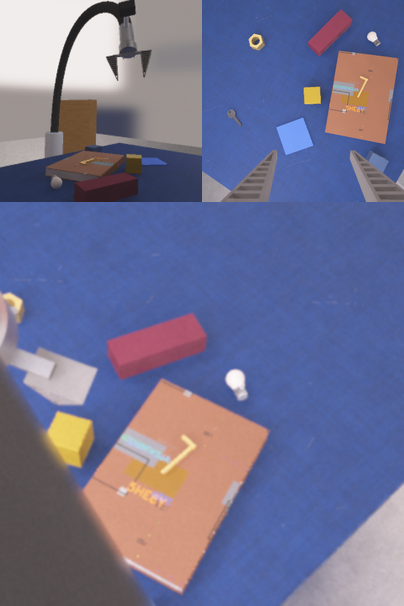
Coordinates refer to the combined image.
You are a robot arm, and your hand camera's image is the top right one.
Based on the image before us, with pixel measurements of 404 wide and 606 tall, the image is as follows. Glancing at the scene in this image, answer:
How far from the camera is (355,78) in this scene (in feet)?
1.222

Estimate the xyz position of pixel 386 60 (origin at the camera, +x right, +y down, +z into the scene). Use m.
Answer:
(0.182, -0.087, 0.367)

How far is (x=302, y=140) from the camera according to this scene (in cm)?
39.2

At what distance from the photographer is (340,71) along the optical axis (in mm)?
377

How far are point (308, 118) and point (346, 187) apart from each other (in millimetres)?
175

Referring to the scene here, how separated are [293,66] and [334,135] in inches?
7.45

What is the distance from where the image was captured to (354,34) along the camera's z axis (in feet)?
1.298

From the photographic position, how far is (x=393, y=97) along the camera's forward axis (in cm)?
37.7

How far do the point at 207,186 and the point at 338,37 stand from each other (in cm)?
126.6

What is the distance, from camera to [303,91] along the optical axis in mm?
402

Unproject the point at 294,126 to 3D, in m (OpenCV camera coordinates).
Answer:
(-0.020, 0.060, 0.396)

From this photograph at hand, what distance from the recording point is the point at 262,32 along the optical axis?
0.423 m

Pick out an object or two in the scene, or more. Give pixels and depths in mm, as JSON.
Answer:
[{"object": "hex key", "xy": [363, 85], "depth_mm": 365}, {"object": "bulb", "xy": [373, 38], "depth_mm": 374}, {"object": "book", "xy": [371, 101], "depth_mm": 365}, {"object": "tile", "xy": [294, 136], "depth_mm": 394}, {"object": "block", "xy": [377, 160], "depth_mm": 351}, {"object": "cube", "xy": [312, 95], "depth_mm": 363}]

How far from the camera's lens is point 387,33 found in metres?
0.387
